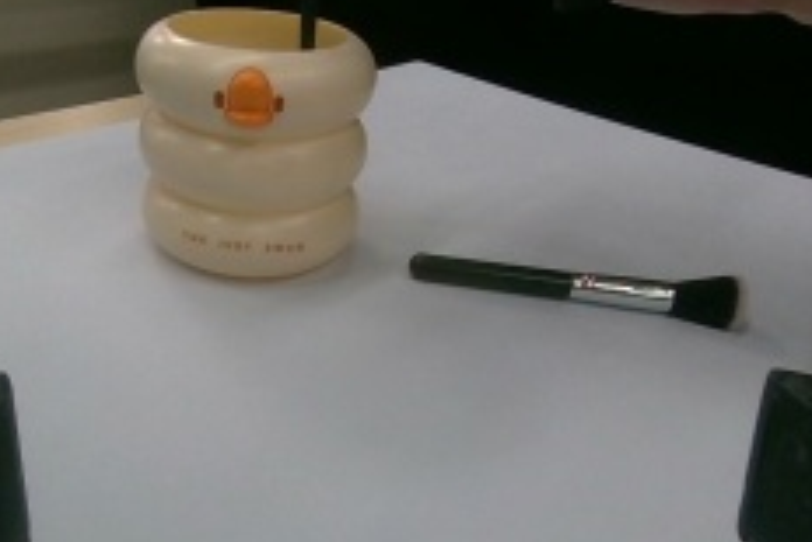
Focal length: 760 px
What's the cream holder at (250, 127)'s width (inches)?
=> 3.8in or so.
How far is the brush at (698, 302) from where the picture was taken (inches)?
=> About 13.2in from the camera.
